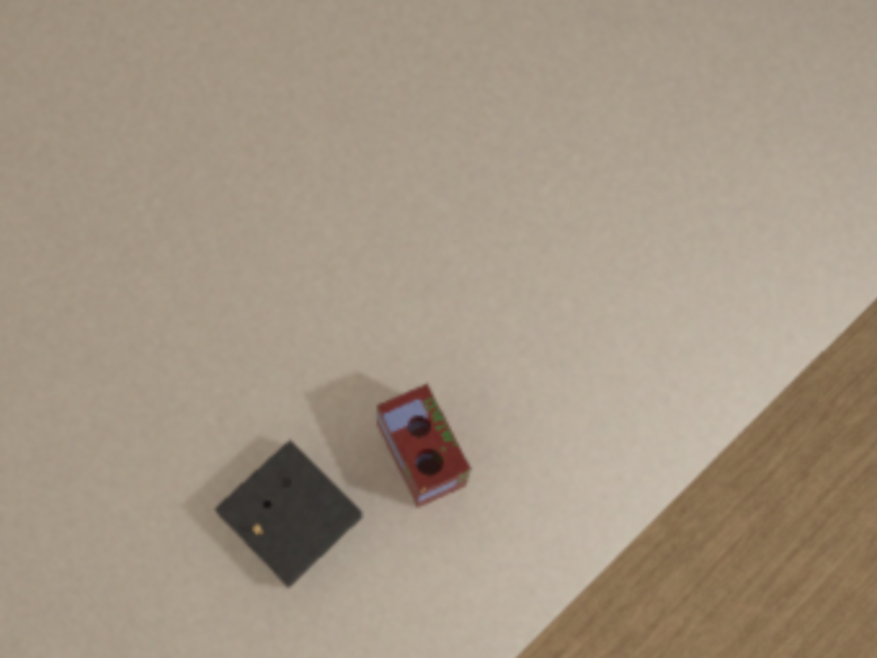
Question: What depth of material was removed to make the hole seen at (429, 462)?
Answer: about 31 mm

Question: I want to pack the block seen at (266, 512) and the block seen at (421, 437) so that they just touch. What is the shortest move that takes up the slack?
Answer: about 44 mm

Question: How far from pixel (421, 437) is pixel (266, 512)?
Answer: about 138 mm

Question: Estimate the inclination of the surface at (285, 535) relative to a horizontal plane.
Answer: about 0 degrees

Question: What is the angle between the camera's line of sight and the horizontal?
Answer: about 65 degrees

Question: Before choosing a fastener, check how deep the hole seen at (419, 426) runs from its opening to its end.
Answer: about 19 mm

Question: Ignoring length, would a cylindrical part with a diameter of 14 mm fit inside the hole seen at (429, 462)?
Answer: yes

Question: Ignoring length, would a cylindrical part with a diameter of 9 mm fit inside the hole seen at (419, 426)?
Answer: yes

